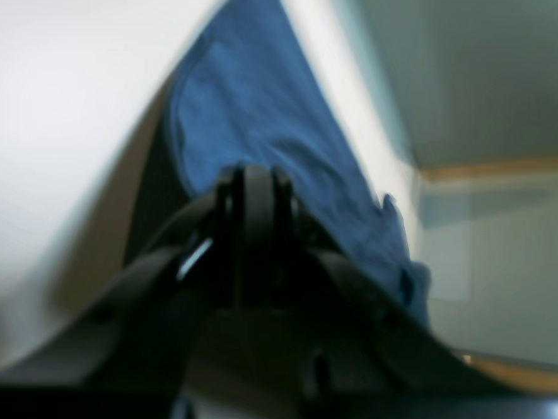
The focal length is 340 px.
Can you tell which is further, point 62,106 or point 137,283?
point 62,106

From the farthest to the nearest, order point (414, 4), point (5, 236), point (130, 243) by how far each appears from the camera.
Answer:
point (414, 4) → point (130, 243) → point (5, 236)

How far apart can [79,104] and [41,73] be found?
25 mm

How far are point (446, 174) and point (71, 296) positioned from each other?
3.184 ft

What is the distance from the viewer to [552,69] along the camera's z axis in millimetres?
667

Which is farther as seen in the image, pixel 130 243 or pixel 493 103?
pixel 493 103

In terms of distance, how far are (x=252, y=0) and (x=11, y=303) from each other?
332mm

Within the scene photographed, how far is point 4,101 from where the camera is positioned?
165 millimetres

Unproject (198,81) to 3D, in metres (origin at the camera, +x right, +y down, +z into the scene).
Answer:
(-0.062, -0.099, 0.260)

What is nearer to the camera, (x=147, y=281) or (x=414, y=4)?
(x=147, y=281)

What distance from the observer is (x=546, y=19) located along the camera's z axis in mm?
607

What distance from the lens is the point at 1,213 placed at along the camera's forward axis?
0.158 meters

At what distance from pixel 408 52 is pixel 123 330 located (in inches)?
30.03

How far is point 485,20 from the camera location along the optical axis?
24.56 inches

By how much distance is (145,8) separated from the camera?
0.244m

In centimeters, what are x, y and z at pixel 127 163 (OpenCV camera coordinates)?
(-10.0, -3.1, 21.7)

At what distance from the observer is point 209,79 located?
266mm

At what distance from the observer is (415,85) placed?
2.437ft

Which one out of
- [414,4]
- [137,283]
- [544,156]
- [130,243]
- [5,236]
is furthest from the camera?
[544,156]

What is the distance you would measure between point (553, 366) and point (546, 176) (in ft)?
1.421

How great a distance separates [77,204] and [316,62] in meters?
0.367

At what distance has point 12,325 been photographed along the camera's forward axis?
0.514 ft

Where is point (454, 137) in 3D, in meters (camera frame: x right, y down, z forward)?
(0.401, -0.165, 0.829)
